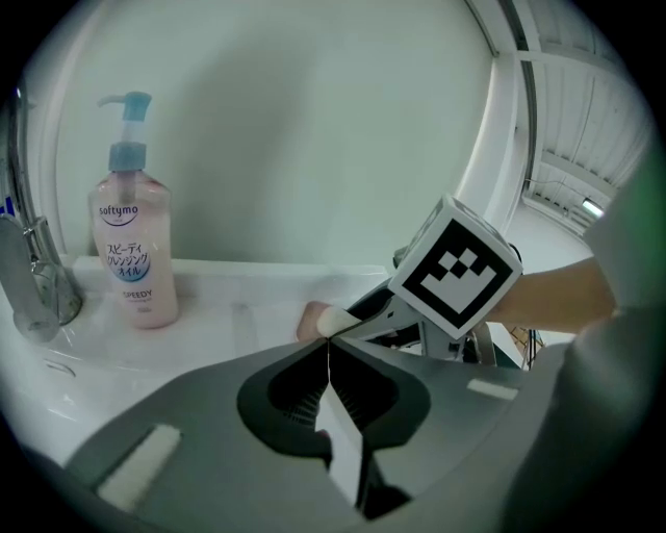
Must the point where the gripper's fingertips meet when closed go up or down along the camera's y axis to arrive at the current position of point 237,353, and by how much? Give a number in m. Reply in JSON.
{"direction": "down", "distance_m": 0.035}

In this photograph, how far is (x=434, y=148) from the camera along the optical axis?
0.484m

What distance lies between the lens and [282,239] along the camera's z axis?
1.291 feet

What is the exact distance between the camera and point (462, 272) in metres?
0.073

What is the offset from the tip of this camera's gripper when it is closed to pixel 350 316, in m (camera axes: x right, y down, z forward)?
(0.018, 0.019, 0.099)

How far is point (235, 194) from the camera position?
0.280 metres

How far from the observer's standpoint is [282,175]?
31.0 cm

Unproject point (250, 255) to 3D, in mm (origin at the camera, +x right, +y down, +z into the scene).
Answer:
(-201, -23, 365)

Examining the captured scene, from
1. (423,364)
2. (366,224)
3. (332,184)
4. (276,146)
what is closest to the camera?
(423,364)

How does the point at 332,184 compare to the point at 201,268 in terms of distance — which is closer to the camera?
the point at 201,268

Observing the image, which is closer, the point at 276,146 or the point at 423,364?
the point at 423,364

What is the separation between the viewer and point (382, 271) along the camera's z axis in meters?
0.319

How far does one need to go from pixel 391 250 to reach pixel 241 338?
68.6 cm

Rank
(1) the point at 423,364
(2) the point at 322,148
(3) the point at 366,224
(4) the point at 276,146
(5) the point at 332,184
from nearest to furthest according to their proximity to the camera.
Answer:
(1) the point at 423,364, (4) the point at 276,146, (2) the point at 322,148, (5) the point at 332,184, (3) the point at 366,224

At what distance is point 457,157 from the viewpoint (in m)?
0.586

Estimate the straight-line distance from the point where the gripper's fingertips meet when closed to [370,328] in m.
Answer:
0.045

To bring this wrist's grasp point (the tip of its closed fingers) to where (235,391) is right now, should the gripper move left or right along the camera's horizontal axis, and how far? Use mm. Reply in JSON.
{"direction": "left", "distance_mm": 45}

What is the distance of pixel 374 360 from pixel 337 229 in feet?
1.421

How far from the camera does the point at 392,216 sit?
574 mm

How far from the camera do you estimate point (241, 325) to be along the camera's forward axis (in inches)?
6.24

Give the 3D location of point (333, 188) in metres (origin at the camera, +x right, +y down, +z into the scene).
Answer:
(0.006, -0.201, 0.392)

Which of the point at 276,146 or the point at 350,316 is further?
the point at 276,146

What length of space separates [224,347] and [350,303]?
0.198 metres

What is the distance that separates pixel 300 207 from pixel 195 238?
25.2 cm

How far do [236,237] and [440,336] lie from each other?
0.395 meters

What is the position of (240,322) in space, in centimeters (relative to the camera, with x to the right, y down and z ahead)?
(-10.4, 6.6, 16.0)

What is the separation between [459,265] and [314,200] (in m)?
0.370
